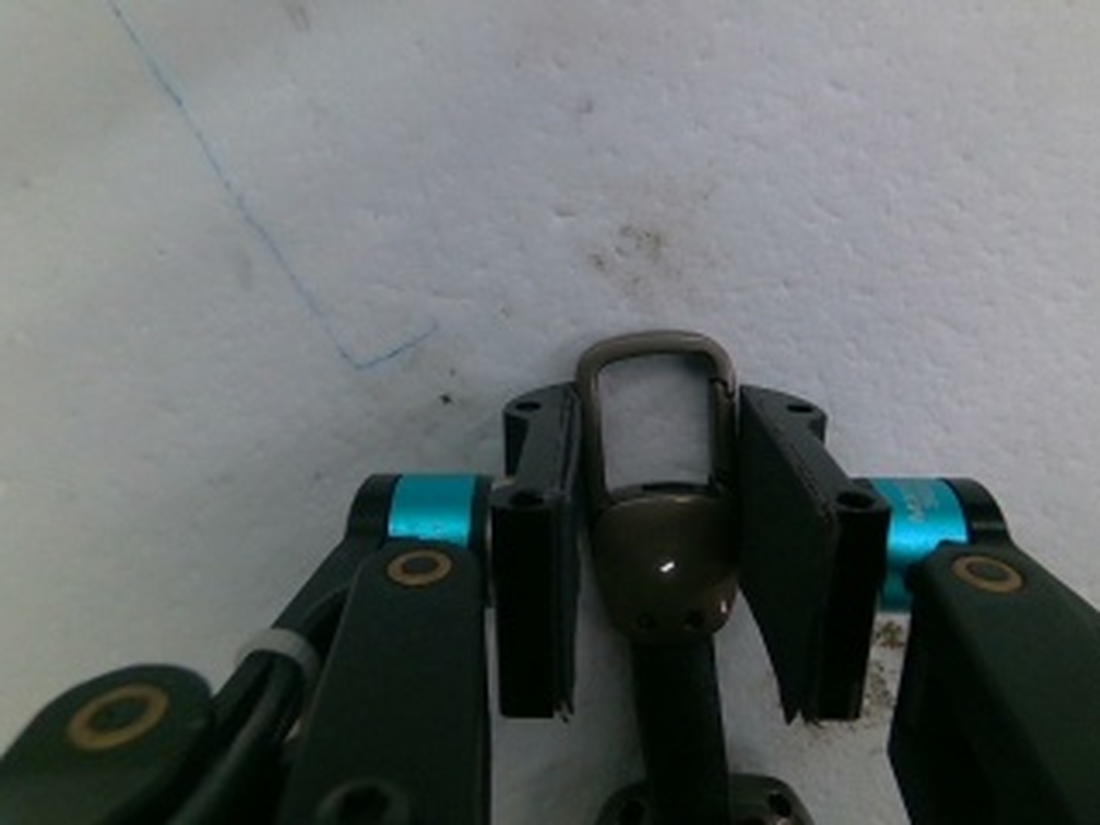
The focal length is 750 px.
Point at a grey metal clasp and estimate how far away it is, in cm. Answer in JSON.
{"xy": [661, 524], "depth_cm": 8.8}
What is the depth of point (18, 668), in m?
0.11
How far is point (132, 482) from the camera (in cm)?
10.7
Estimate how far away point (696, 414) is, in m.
0.09
